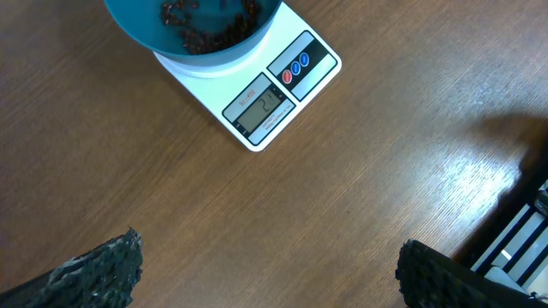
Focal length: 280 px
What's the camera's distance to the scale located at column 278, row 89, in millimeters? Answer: 320
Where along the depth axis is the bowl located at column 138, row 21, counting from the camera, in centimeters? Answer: 27.2
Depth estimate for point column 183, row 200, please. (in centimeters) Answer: 32.3
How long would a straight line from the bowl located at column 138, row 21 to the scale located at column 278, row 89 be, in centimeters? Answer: 15.8
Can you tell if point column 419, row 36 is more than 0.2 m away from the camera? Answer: yep
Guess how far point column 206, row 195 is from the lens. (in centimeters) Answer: 32.4
